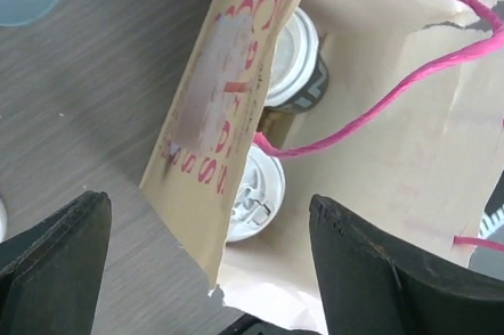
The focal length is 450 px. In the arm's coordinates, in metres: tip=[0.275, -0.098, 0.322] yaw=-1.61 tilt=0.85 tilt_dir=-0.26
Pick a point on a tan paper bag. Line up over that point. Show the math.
Tan paper bag: at (419, 172)
Spot straight below the gripper: (138, 147)
Offset right in the picture ≈ 0.164 m
Offset up in the picture ≈ -0.008 m
Picture right, in the arm's axes = (cos(yaw), sin(yaw)) = (cos(-1.61), sin(-1.61)) = (-0.039, -0.999)
Picture up, in the arm's axes = (-sin(yaw), cos(yaw)) = (0.999, -0.039)
Move = offset right · picture right + offset up · picture up = 0.164 · (-0.039, -0.999) + (-0.008) · (0.999, -0.039) = (-0.014, -0.164) m
Target = tip + move = (0.275, -0.098) + (-0.014, -0.164) = (0.261, -0.262) m
Distance to move = √((-0.014)² + (-0.164)²) = 0.165 m
Lined up before moving (within 0.02 m)? 0.165 ≥ 0.02, so no
